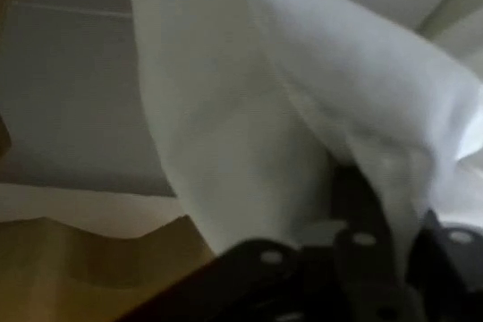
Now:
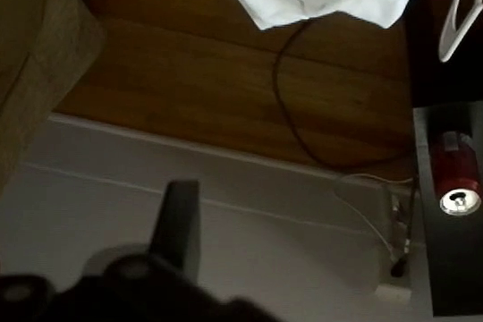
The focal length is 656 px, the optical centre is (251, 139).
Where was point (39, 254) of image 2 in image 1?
[51, 106]
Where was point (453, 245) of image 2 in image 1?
out of view
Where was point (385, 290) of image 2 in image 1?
hidden
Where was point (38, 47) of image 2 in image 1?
out of view
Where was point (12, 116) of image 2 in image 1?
out of view
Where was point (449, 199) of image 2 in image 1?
out of view
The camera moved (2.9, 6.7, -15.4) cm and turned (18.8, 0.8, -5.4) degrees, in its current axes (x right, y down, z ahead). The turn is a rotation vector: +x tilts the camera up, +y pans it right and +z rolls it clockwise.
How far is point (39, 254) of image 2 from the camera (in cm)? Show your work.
Match in image 1: (51, 106)
Lens distortion: small
Without the rotation = (51, 106) rotated by (-18.8, -0.8, 5.4) degrees = (28, 306)
Disparity in y = 306 - 254 = 52 px
Pixels from centre = 306 - 139 = 167 px
Depth = (focal length · move down - pixels from centre · move ahead) / disparity = (656 · 6.7 - 167 · (-15.4)) / 52 = (4395.2 - (-2571.8)) / 52 = 6967 / 52 = 134.0 cm
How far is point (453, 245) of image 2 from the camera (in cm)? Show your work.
Match in image 1: out of view, so can't triangulate
Estimated depth ≈ 113.4 cm
